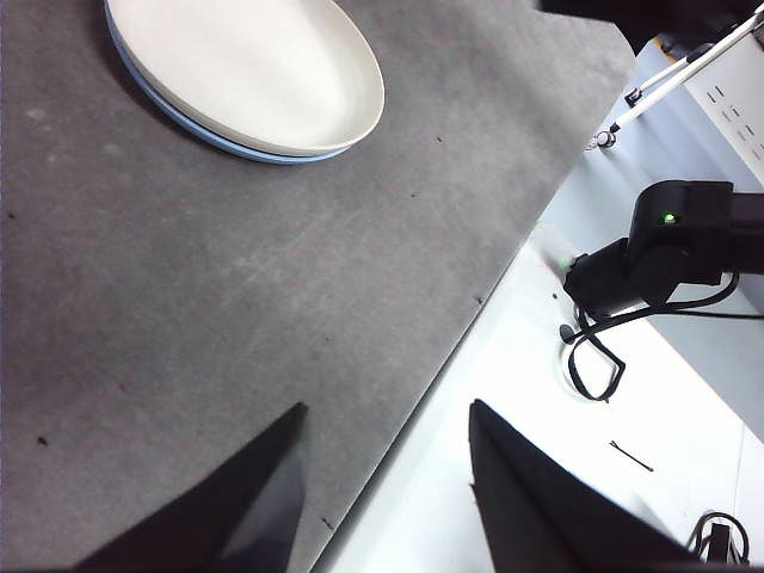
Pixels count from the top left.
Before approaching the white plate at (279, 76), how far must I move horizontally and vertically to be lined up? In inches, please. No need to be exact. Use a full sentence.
Lining up the fingers on the white plate at (279, 76) means moving them 3 inches left and 3 inches up.

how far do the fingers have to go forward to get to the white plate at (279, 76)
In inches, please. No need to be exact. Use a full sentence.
In the gripper's forward direction, the gap from the tips to the white plate at (279, 76) measures 14 inches.

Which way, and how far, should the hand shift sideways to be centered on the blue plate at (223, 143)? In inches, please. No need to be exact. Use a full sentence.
The horizontal offset in the image from the tool tip to the blue plate at (223, 143) is 4 inches left.

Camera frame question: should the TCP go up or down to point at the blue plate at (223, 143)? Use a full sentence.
From the wrist cam's viewpoint, getting the tool on the blue plate at (223, 143) means going up.

